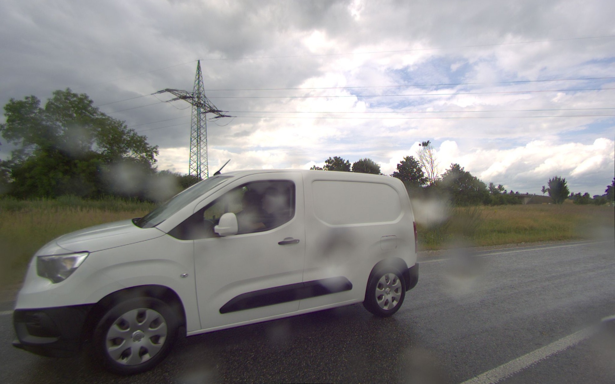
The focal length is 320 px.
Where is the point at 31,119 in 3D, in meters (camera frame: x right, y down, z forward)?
(-28.75, -7.43, 32.56)

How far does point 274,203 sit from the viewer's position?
129 inches

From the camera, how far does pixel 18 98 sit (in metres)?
34.6

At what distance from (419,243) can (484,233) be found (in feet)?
37.6

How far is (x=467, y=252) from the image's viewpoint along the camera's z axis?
8.46m

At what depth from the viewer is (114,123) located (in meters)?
40.8

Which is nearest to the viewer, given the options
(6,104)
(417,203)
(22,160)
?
(417,203)

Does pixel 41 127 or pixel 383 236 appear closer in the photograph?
pixel 383 236

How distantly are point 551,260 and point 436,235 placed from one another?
17.4 ft

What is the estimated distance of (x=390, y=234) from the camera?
3958mm

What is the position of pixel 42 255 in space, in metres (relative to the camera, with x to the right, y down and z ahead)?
(-6.44, 1.42, 7.59)

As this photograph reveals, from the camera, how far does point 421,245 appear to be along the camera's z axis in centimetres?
422

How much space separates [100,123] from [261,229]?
146 ft

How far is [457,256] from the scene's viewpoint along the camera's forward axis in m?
7.97

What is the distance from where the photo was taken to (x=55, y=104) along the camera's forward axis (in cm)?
3524

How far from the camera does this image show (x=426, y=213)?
14.4ft

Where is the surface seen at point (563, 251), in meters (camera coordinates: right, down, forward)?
(7.29, 1.57, 9.06)

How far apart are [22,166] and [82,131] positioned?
9.96 m

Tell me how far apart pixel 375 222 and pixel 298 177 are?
44.4 inches

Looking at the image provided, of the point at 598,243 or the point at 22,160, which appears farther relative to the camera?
the point at 22,160

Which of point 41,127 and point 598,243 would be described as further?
point 41,127

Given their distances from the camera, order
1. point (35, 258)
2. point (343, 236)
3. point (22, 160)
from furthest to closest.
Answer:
1. point (22, 160)
2. point (35, 258)
3. point (343, 236)

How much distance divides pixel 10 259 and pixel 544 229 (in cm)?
2113
